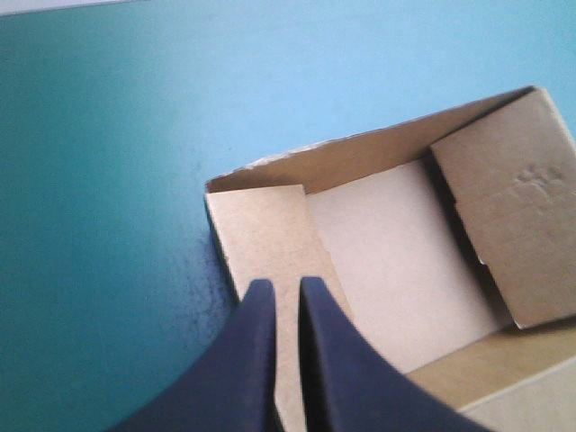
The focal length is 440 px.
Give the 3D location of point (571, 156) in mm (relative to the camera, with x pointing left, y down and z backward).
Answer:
(-205, -27, -321)

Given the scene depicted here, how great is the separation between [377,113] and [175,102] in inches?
8.27

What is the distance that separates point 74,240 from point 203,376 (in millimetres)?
357

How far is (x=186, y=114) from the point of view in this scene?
17.25 inches

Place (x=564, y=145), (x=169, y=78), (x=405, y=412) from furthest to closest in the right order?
1. (x=169, y=78)
2. (x=564, y=145)
3. (x=405, y=412)

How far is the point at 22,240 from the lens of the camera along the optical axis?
38.1 centimetres

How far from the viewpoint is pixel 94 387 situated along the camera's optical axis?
0.360m

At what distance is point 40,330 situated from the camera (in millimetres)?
365

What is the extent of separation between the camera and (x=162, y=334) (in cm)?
38.0

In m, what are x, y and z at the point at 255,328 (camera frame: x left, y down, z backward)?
(0.006, 0.027, -0.089)

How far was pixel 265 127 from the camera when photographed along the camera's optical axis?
44.8 centimetres

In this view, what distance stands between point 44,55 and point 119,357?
289 millimetres

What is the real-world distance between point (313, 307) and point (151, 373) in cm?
32.1

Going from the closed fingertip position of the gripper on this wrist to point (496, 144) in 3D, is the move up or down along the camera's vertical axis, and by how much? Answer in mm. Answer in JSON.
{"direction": "up", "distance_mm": 72}

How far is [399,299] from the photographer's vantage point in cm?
40.8

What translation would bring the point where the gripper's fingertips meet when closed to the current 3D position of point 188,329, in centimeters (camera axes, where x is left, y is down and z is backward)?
(8.4, 8.6, -26.5)

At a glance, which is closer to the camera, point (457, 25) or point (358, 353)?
point (358, 353)

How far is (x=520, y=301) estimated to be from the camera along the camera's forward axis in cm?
37.1

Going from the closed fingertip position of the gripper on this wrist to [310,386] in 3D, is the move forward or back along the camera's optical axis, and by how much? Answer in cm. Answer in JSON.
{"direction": "back", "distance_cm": 3.0}

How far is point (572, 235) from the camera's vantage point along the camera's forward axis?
0.328m

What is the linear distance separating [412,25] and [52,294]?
462 mm

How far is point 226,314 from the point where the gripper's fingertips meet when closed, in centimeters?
28.8

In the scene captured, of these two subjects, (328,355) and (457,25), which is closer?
(328,355)

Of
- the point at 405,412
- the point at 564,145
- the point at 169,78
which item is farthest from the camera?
the point at 169,78

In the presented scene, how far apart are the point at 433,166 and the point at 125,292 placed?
1.039 feet

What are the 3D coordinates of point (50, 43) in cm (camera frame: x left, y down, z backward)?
(22.4, -14.5, -43.3)

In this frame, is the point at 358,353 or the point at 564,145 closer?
the point at 358,353
